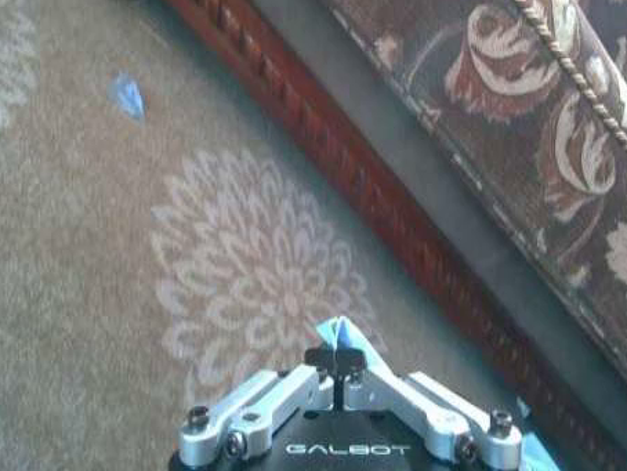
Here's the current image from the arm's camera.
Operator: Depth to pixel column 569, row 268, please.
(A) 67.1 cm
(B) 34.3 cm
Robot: (A) 67.1 cm
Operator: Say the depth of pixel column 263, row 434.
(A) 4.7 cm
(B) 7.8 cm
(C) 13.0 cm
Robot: (C) 13.0 cm
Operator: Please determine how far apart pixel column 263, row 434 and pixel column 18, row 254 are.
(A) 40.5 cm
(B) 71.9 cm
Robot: (A) 40.5 cm
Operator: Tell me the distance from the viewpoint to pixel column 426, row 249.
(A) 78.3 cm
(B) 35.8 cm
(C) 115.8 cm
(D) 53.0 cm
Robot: (A) 78.3 cm
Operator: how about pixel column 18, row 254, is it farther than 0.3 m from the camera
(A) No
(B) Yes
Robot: (B) Yes
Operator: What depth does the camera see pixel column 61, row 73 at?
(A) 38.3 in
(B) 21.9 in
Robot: (B) 21.9 in
